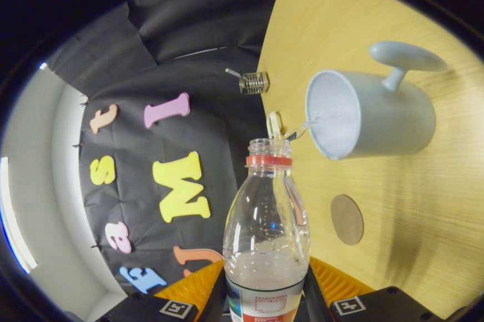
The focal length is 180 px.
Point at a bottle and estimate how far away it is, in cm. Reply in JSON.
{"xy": [266, 241], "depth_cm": 10.0}
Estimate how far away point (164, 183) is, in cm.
81.5
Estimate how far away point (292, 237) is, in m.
0.103
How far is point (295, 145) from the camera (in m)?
0.522
